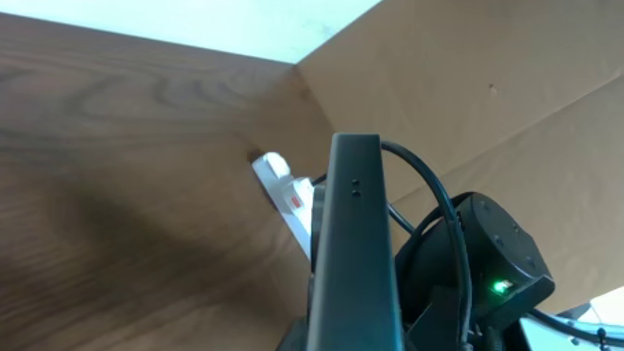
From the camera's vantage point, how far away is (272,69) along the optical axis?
0.961 meters

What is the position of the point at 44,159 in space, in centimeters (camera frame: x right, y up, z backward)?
(-22.9, 1.3, -40.9)

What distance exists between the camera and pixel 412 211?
3.287 ft

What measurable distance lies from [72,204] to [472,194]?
33.9cm

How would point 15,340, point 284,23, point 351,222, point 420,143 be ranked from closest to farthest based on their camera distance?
1. point 351,222
2. point 15,340
3. point 284,23
4. point 420,143

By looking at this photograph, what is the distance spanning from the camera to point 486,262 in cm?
21.2

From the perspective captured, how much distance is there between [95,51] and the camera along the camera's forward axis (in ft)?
1.765

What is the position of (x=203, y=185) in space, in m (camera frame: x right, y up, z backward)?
(-0.132, -0.013, -0.570)

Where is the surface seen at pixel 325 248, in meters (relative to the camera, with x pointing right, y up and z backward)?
(0.003, -0.014, -0.088)

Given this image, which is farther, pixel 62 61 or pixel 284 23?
pixel 284 23

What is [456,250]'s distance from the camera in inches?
8.17

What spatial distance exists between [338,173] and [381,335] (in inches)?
1.83

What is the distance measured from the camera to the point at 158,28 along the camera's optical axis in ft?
2.076

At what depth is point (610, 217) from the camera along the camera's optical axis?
0.869m

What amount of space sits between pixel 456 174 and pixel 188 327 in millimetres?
709

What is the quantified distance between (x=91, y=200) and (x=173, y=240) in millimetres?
91

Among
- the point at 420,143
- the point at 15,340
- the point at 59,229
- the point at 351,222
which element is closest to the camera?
the point at 351,222

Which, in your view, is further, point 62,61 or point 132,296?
point 62,61

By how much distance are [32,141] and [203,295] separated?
0.210m

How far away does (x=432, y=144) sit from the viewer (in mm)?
982

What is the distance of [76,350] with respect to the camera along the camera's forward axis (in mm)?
344

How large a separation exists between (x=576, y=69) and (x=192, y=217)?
787 mm
